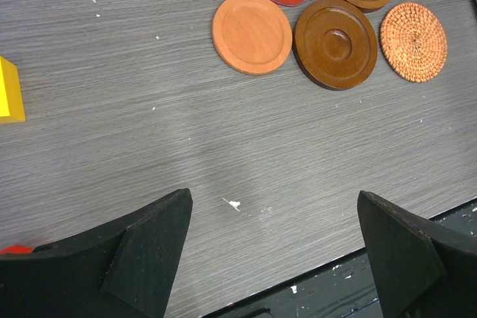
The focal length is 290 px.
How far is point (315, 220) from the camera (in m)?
0.332
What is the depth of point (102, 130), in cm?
27.1
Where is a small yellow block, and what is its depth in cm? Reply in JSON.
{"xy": [10, 104], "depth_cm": 23.5}
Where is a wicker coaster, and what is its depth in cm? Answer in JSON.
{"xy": [412, 32], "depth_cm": 37.8}
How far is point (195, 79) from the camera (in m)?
0.299
